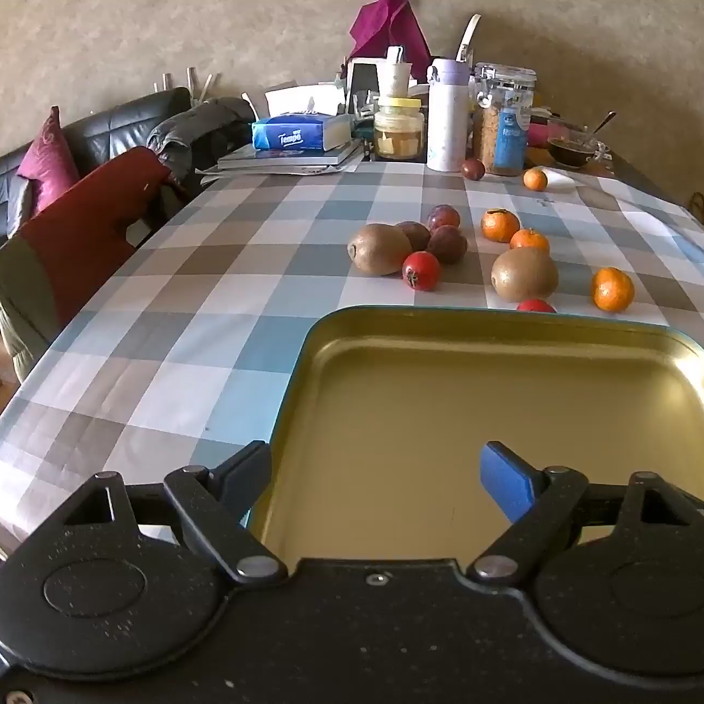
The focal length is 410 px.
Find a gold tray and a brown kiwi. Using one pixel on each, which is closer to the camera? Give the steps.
Gold tray: at (395, 402), depth ≈ 26.1 cm
Brown kiwi: at (379, 248), depth ≈ 34.6 cm
Comparison: 26.1 < 34.6
Closer to the camera: gold tray
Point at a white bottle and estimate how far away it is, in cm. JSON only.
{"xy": [449, 77], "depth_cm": 50.6}
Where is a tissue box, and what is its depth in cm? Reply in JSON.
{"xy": [304, 130], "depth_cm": 62.9}
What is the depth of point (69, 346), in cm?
30.8
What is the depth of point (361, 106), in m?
0.834
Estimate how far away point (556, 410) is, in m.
0.252
